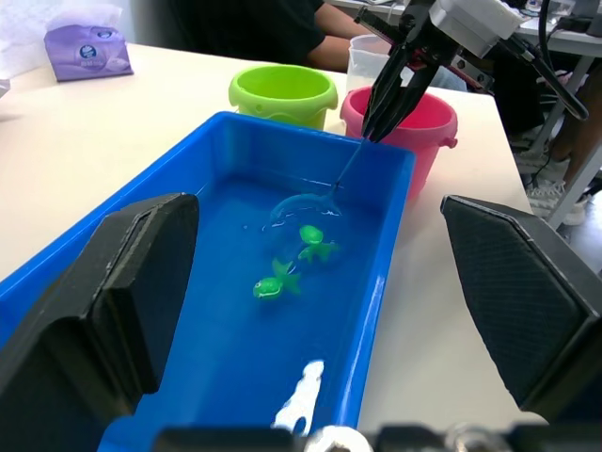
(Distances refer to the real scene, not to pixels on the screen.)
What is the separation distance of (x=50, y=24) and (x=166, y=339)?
2.707ft

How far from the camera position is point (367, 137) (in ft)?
1.019

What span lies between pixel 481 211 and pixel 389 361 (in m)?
0.186

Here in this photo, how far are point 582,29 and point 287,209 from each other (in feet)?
3.588

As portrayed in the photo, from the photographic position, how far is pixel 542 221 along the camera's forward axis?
0.070 metres

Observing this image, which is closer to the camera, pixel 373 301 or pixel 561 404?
pixel 561 404

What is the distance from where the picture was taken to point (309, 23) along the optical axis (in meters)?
0.952

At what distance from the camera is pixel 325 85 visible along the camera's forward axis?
1.342ft

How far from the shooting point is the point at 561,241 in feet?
0.215

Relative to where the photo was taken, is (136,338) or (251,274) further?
(251,274)

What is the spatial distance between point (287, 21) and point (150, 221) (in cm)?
100.2

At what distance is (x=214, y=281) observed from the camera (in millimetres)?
278

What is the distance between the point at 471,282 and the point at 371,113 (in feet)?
0.773

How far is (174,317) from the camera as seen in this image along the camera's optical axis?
0.079 m

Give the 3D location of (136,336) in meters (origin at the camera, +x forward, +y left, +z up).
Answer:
(0.063, 0.027, -0.019)

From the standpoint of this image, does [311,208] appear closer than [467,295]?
No

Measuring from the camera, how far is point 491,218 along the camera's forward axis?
76 mm

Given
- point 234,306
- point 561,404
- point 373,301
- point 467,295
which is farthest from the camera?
point 234,306

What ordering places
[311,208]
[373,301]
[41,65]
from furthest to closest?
1. [41,65]
2. [311,208]
3. [373,301]

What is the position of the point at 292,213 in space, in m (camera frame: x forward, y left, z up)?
(0.344, 0.006, 0.012)

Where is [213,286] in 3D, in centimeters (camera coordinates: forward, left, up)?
(27.4, 6.3, -4.5)

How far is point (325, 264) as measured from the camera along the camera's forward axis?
29.5 cm

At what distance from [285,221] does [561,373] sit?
0.922ft
